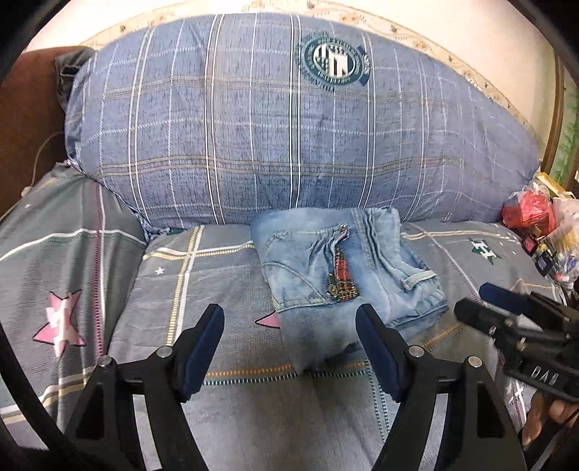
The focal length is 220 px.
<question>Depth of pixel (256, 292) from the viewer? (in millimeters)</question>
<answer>about 281 millimeters</answer>
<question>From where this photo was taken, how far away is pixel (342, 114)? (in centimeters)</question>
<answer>about 36.0 centimeters</answer>
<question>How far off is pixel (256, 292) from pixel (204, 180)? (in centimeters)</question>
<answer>about 21.8 centimeters</answer>
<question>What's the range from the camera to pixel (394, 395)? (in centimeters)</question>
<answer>about 6.0 centimeters</answer>
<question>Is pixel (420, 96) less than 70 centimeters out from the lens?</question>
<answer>yep</answer>
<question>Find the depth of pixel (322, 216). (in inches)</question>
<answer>about 11.9 inches</answer>
